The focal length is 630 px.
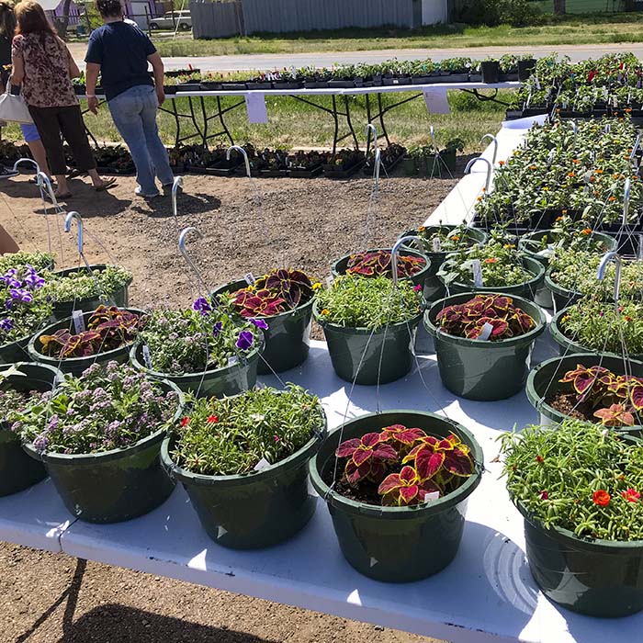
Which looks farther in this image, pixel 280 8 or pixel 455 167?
pixel 280 8

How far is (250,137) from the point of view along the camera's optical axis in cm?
852

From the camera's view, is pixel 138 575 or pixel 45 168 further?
pixel 45 168

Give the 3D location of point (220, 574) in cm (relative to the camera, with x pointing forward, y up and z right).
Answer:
(141, -56, -22)

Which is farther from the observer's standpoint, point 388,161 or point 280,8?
point 280,8

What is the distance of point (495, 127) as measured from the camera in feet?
25.3

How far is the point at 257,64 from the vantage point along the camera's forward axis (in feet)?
51.5

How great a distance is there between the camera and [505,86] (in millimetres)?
6129

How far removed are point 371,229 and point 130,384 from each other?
11.6 ft

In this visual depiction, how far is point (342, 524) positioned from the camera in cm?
133

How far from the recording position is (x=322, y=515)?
5.09ft

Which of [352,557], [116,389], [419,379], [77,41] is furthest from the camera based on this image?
[77,41]

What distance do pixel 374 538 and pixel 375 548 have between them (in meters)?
0.03

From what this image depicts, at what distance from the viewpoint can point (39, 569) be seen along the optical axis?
2373 mm

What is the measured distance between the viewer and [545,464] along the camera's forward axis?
4.15 feet

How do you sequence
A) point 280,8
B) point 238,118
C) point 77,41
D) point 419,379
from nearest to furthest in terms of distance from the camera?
point 419,379 → point 238,118 → point 280,8 → point 77,41

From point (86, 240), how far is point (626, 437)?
16.1 ft

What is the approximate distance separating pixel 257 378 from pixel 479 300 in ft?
2.58

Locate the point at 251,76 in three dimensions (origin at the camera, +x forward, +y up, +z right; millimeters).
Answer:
(7676, 2972, -853)

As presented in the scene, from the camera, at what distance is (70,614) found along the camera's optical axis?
7.16ft

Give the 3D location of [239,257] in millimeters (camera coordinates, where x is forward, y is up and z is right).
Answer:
(4730, 478, -615)

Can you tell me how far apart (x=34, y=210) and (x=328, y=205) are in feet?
9.82

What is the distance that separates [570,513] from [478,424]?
0.62m
